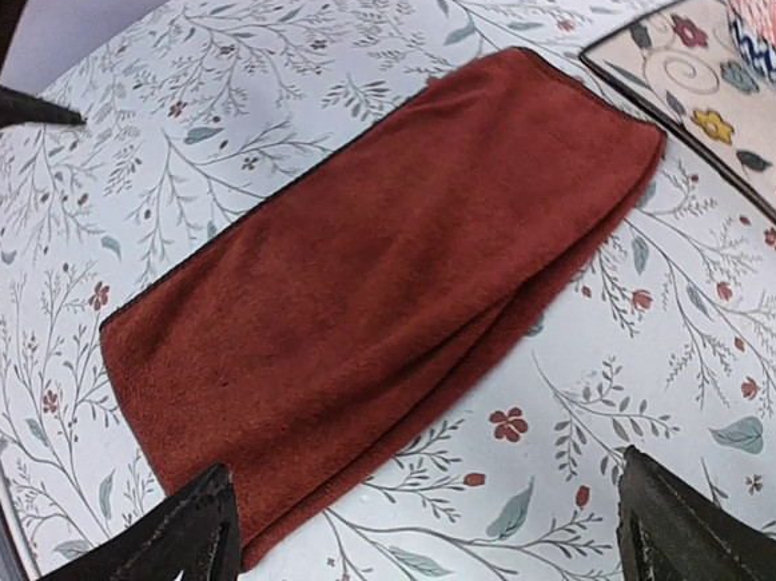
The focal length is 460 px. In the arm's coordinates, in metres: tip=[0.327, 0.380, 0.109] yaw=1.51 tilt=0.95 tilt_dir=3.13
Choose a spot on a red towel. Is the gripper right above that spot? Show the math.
Red towel: pixel (289, 357)
Spot straight below the gripper: (445, 490)
Offset right in the image ~ -0.070 m
Offset up in the image ~ 0.061 m
Image right, in the arm's axes = (cos(yaw), sin(yaw)) = (cos(1.51), sin(1.51)) = (0.061, 0.998)
Image up, in the arm's axes = (-sin(yaw), cos(yaw)) = (-0.998, 0.061)
Move = offset right * image right + offset up * image up = -0.070 * (0.061, 0.998) + 0.061 * (-0.998, 0.061) = (-0.065, -0.066) m
Target = tip + move = (0.327, 0.380) + (-0.065, -0.066) = (0.262, 0.314) m
Length of the move = sqrt((-0.065)**2 + (-0.066)**2) = 0.093 m
Lined up (within 0.02 m)? 0.093 >= 0.02, so no
